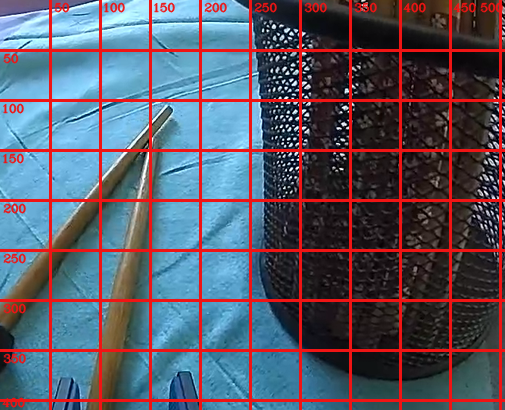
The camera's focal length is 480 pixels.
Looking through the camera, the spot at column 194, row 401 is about 97 mm away.
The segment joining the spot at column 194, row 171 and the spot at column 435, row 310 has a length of 104 mm.
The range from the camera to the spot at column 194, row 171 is 177 mm.
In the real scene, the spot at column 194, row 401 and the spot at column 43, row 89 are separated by 191 mm, point to point.
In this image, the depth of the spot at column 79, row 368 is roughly 120 mm.
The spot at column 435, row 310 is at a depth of 101 mm.
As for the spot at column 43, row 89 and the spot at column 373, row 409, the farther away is the spot at column 43, row 89.
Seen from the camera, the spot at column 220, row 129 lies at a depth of 194 mm.
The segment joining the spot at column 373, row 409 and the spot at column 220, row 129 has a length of 124 mm.
